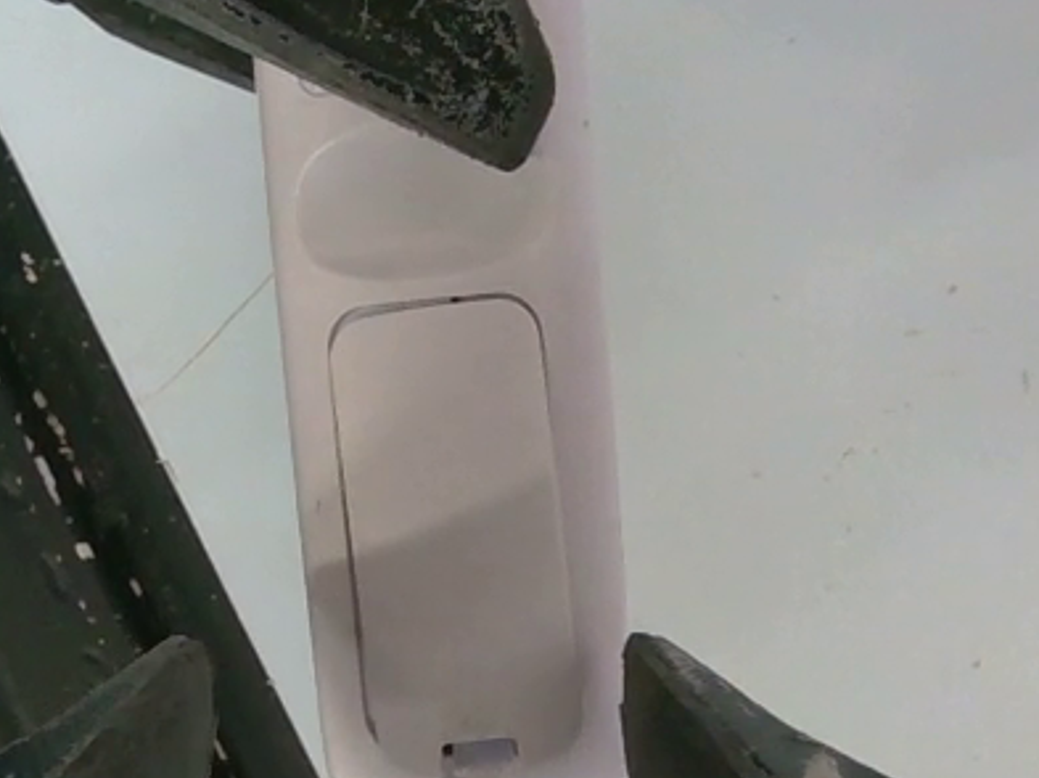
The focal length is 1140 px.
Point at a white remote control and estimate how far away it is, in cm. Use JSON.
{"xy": [437, 250], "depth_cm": 14.7}
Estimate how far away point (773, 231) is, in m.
0.34
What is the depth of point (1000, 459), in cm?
33.9
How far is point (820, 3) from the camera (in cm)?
33.8
